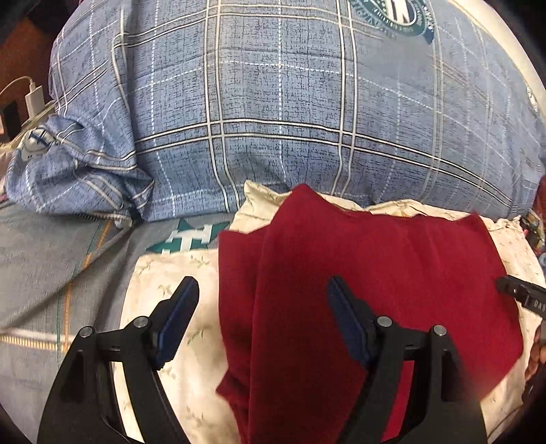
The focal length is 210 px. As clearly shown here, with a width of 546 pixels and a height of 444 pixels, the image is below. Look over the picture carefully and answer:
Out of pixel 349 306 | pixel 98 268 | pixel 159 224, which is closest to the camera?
pixel 349 306

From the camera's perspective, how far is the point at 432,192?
23.9 centimetres

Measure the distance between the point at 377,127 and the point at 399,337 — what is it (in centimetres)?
22.6

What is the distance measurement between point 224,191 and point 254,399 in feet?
0.74

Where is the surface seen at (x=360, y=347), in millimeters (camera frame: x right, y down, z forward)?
(38, 48, 64)

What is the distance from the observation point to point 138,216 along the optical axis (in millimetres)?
250

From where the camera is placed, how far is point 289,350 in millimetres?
111

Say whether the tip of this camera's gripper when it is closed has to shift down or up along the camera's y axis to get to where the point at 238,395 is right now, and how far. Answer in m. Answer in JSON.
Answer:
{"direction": "down", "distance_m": 0.077}

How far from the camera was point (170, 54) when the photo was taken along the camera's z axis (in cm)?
16.7

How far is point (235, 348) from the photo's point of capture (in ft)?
0.40

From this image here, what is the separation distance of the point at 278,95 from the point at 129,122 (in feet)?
0.55

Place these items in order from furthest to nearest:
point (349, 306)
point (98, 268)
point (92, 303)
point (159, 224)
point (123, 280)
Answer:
point (159, 224) > point (123, 280) > point (98, 268) > point (92, 303) > point (349, 306)

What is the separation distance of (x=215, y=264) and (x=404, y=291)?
18.2 cm

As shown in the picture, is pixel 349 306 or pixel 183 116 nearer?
pixel 349 306

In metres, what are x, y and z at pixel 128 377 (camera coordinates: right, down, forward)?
(-0.041, 0.047, 0.041)

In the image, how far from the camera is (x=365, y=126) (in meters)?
0.20

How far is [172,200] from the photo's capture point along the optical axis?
0.26 m

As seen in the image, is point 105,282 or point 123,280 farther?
point 123,280

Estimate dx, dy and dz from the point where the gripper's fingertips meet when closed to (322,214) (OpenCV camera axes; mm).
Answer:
(51, -42, 43)

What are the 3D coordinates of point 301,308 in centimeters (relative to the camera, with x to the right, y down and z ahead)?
(2.6, 5.6, 12.9)

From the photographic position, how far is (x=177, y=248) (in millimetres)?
226

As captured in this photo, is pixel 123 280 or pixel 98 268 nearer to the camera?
pixel 98 268

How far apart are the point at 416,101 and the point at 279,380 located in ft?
1.06

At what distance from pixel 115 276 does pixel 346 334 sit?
0.764 ft

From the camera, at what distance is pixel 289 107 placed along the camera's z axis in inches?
7.72

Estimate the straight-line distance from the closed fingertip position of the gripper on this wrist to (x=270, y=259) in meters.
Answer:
0.02

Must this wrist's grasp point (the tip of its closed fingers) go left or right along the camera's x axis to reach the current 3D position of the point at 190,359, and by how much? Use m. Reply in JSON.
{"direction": "left", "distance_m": 0.056}
